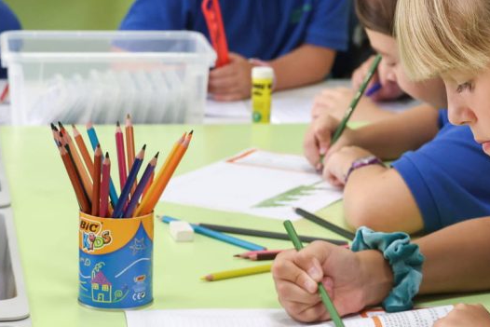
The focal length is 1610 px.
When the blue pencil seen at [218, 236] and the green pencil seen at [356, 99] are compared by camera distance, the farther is the green pencil.
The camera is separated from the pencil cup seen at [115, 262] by 1.64 m.
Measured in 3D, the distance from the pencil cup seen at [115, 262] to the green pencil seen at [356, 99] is 0.67 m.
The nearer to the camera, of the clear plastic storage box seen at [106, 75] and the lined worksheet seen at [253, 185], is the lined worksheet.
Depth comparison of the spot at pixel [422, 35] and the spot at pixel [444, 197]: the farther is the spot at pixel [444, 197].
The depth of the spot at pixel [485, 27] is 1.57 m.
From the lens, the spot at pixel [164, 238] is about 1.88 m away.
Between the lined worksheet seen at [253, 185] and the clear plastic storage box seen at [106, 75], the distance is 0.44 m.
